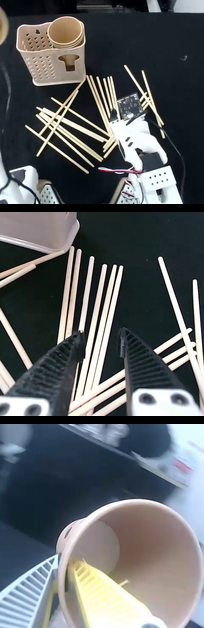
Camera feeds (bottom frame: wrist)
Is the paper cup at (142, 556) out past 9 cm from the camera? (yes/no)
Yes
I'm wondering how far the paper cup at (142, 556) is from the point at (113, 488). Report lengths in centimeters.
Just about 52.1 cm.
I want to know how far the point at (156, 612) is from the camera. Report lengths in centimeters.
15.4 cm or so.
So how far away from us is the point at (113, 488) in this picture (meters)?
Roughly 0.680 m.
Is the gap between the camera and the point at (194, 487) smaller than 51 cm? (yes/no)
No
